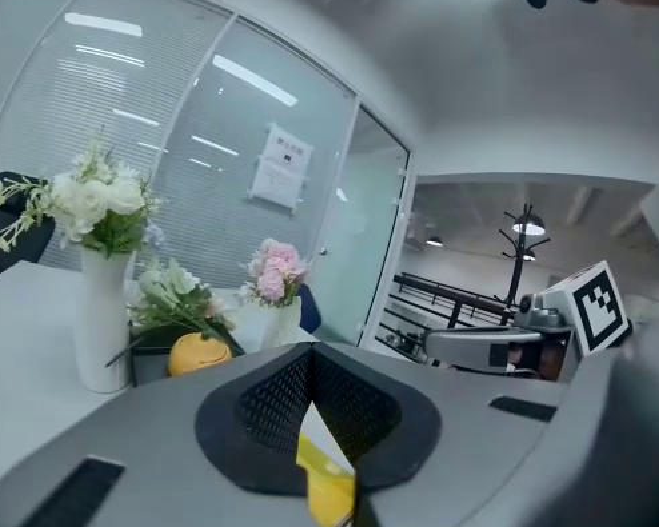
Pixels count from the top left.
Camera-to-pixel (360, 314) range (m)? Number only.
2.16

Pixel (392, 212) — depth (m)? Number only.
2.12

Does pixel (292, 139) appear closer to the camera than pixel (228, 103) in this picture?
no

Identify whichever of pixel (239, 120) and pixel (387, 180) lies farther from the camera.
pixel (387, 180)

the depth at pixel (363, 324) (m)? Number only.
2.19

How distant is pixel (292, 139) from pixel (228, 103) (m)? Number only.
0.46

